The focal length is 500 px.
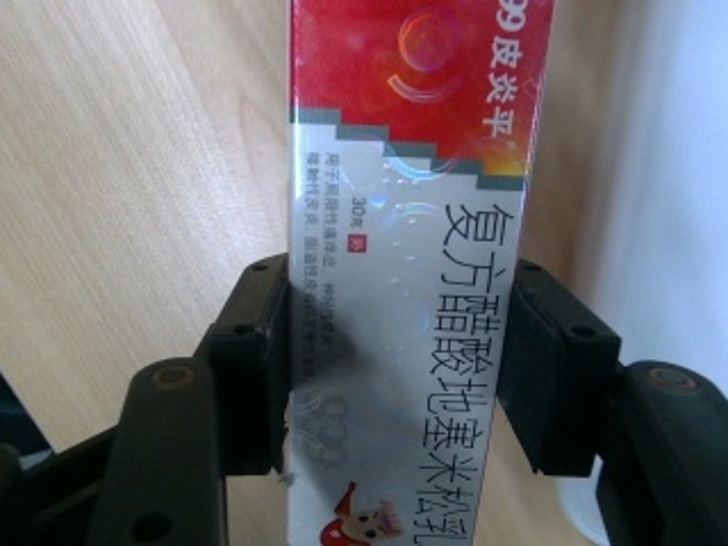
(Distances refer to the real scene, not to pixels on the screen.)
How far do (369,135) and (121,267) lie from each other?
0.391 feet

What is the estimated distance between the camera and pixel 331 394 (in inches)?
3.67

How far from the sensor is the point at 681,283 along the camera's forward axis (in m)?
0.168

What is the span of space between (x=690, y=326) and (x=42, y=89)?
0.226m

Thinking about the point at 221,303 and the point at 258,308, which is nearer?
the point at 258,308

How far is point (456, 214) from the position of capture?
85mm

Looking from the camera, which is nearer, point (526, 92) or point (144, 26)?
point (526, 92)

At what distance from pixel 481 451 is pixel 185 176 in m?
0.120

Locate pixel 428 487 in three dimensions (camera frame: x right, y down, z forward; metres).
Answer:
(0.013, 0.042, 0.098)

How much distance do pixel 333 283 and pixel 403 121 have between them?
0.030 meters

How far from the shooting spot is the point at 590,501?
186 mm

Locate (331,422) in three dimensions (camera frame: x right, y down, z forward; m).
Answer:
(-0.006, 0.029, 0.095)

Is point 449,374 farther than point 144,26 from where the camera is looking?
No

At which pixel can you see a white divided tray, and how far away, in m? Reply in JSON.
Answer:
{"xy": [724, 171], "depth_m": 0.159}

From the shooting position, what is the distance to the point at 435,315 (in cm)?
8.9

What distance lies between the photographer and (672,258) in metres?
0.166

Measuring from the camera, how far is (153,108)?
0.152 m

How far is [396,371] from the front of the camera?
9.2cm
